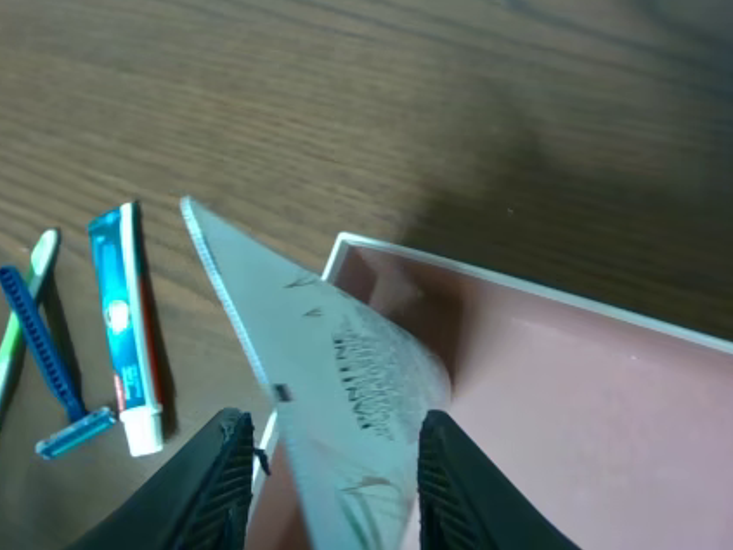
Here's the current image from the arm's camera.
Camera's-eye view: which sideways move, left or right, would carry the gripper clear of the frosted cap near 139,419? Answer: Right
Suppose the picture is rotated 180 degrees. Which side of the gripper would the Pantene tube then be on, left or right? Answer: Right
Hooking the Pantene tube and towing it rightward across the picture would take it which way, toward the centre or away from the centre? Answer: Toward the centre
